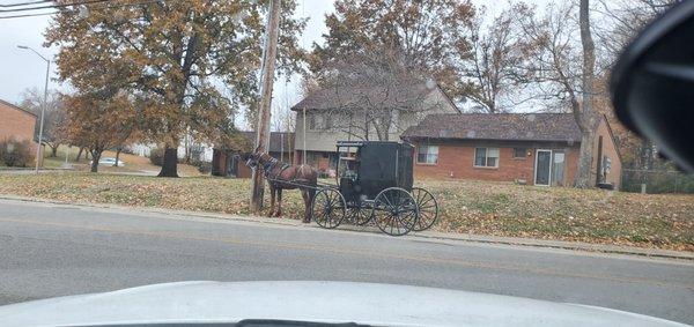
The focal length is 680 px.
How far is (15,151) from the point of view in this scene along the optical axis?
5303 cm

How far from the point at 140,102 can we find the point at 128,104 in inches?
29.3

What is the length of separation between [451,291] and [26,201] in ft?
66.7

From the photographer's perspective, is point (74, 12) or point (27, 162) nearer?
point (74, 12)

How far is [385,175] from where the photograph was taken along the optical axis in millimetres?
16281

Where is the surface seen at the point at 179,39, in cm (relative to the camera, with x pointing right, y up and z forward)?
(-851, 630, 3450)

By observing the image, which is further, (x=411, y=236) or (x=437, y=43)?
(x=437, y=43)

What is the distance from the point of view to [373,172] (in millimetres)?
16375

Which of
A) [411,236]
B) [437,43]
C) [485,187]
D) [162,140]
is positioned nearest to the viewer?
[411,236]

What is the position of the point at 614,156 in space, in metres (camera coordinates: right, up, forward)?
(17.12, 0.44, 43.31)

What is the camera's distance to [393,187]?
16125 millimetres

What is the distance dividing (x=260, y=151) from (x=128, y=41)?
1941 cm

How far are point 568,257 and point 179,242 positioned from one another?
286 inches

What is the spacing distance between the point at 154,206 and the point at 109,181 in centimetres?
476

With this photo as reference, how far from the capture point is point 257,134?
62.3ft

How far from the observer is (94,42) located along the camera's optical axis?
33281mm

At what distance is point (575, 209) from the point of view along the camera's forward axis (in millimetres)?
18203

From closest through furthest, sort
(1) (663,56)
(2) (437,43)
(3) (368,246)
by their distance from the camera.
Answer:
(1) (663,56) → (3) (368,246) → (2) (437,43)

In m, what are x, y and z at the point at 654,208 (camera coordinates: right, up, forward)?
(8.26, -1.21, 18.23)

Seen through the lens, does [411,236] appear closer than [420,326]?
No

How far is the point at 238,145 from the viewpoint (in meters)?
36.9

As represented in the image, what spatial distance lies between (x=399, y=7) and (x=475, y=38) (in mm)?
6655

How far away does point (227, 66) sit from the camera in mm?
35875
